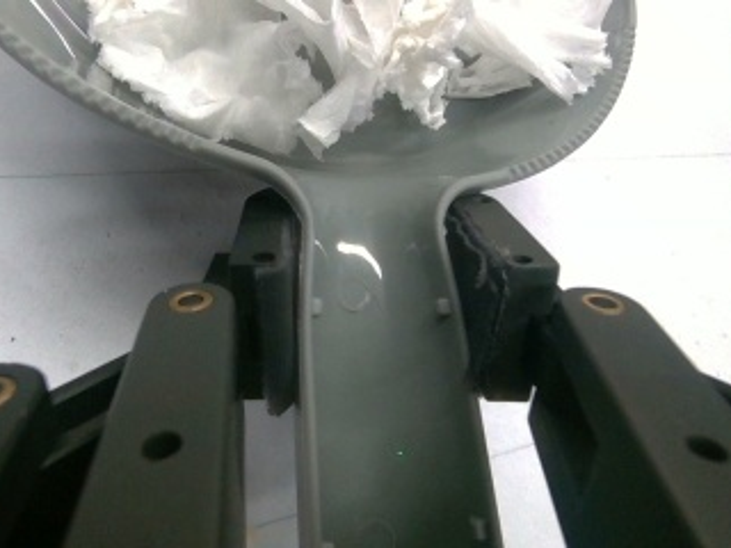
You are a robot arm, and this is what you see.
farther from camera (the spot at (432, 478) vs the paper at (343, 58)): paper at (343, 58)
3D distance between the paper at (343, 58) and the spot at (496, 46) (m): 0.039
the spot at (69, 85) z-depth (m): 0.079
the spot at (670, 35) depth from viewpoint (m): 0.253
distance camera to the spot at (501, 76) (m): 0.124
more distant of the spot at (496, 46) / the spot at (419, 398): spot at (496, 46)
